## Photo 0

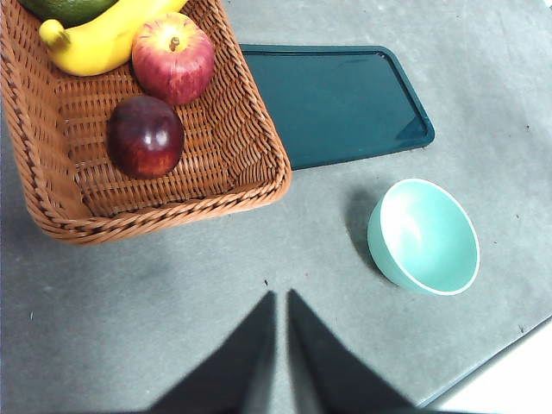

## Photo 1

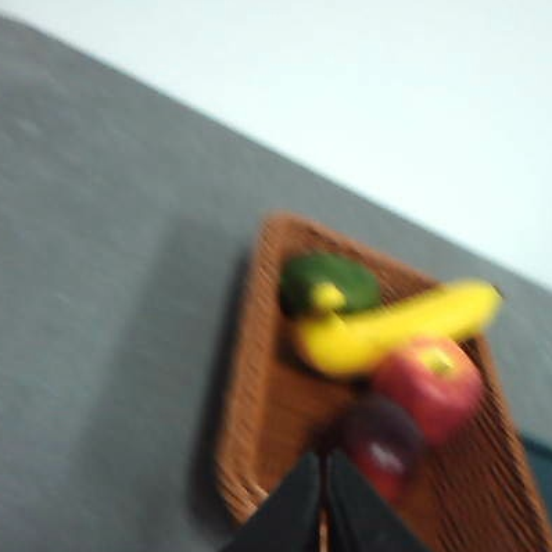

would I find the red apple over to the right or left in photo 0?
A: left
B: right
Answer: A
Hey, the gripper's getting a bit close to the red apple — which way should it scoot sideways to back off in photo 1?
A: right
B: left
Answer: B
